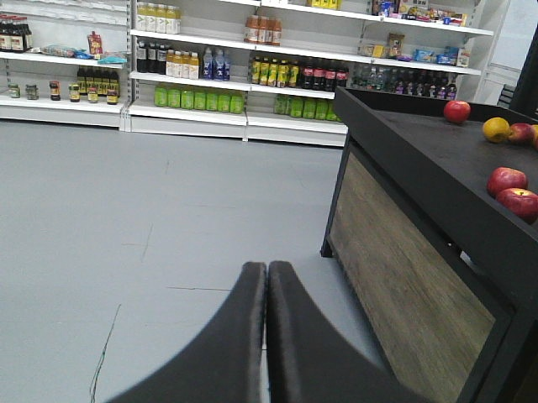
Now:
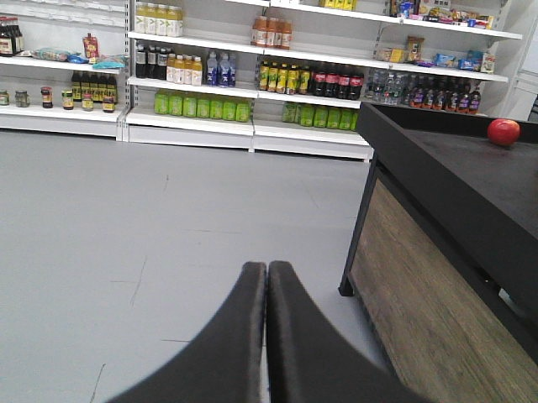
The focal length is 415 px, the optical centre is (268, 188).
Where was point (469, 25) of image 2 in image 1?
[444, 23]
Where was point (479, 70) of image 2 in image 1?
[455, 64]
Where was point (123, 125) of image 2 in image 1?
[125, 116]
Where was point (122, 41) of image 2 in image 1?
[124, 38]
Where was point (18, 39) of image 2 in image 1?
[28, 37]
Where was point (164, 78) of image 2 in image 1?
[163, 72]
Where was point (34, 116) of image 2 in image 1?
[44, 108]
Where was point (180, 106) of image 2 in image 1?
[178, 98]
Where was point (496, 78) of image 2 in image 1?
[470, 71]
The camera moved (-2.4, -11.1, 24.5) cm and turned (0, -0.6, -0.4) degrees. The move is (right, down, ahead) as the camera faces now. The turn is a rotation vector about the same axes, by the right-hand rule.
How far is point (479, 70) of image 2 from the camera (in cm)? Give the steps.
Match in image 1: (455, 64)
Lens distortion: small
Corrected for the turn = (455, 64) rotated by (0, 0.6, 0.4) degrees = (461, 65)
Shift in x = 461 - 479 = -18 px
Pixels from centre = 461 - 268 = 193 px
Depth = (focal length * move right - pixels from centre * move ahead) / shift = (415 * (-2.4) - 193 * 24.5) / (-18) = (-996 - 4728.5) / (-18) = -5724.5 / (-18) = 318.0 cm
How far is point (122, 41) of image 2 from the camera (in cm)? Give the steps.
Match in image 1: (124, 38)
Lens distortion: small
Corrected for the turn = (124, 38) rotated by (0, 0.6, 0.4) degrees = (130, 38)
Shift in x = 130 - 122 = 8 px, too small to triangulate
Estimated depth: about 307.2 cm
